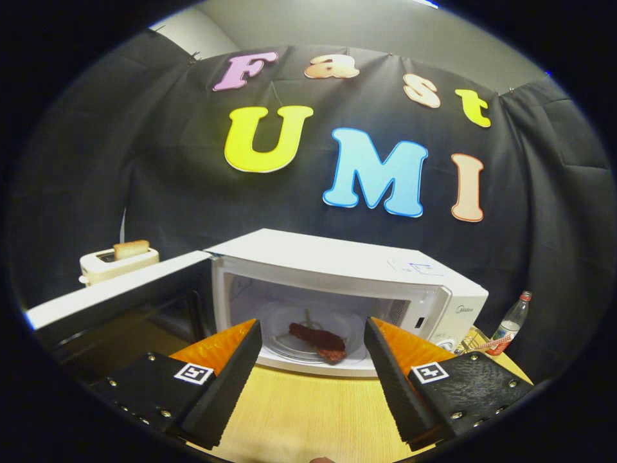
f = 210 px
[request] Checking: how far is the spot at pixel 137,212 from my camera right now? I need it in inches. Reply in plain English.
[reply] Measured from the camera, the spot at pixel 137,212 is 26.2 inches away.
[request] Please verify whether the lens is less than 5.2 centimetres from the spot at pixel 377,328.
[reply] No
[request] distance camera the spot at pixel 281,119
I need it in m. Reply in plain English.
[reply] Measured from the camera, the spot at pixel 281,119 is 0.650 metres away.
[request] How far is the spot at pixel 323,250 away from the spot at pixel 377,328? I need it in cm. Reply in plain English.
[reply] Straight-line distance, the spot at pixel 323,250 to the spot at pixel 377,328: 23.1 centimetres.
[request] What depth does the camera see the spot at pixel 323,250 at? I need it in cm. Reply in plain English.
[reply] Along the camera's viewing axis, the spot at pixel 323,250 is 34.8 centimetres out.
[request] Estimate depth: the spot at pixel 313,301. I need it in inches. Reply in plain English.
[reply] The z-distance from the camera to the spot at pixel 313,301 is 19.2 inches.
